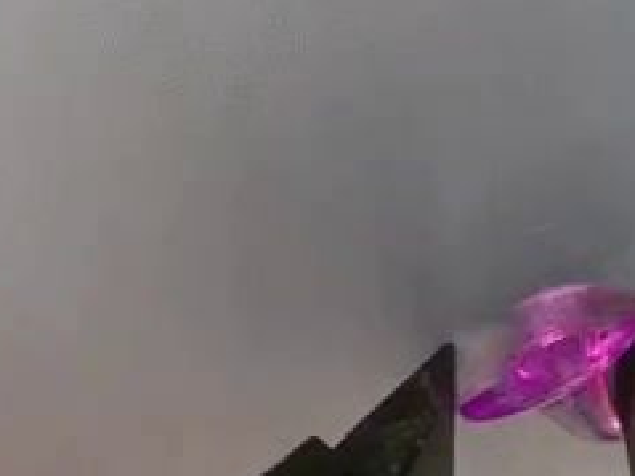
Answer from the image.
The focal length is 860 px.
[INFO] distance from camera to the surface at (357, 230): 98 millimeters
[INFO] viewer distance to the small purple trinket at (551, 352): 99 millimeters
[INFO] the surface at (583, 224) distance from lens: 93 millimeters
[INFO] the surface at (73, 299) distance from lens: 108 millimeters
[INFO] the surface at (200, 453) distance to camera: 114 millimeters
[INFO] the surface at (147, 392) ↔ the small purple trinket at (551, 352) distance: 50 millimeters
